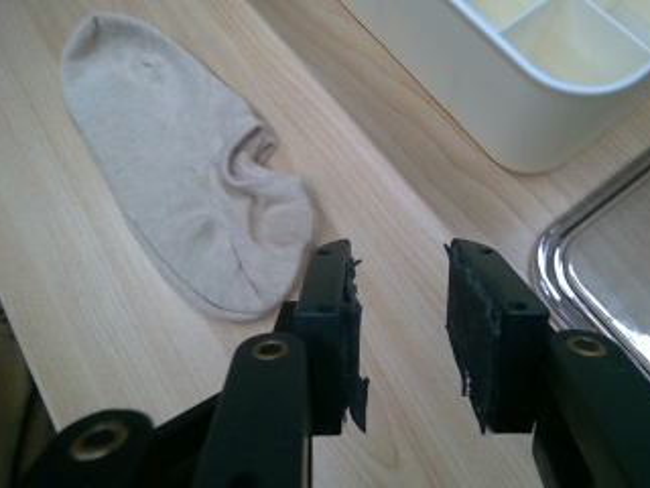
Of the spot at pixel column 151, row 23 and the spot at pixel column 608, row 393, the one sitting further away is the spot at pixel column 151, row 23.
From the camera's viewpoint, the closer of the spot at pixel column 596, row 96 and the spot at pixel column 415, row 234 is the spot at pixel column 596, row 96.
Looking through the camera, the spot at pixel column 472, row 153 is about 22.4cm away.
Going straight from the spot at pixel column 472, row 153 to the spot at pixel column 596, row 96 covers 8.3cm.
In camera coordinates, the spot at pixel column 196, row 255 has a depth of 22.8cm.
